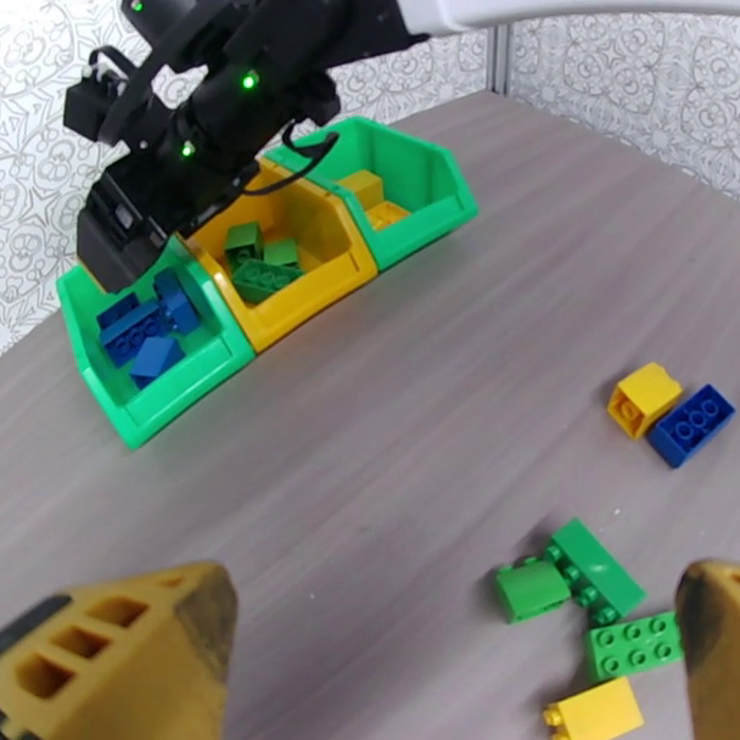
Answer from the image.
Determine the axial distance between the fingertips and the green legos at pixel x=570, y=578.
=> Close to 4.3 inches.
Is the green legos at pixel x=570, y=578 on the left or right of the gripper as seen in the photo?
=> Right, as far as I can tell.
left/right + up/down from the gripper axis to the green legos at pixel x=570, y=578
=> Shift 2.7 inches to the right and 5.6 inches down.
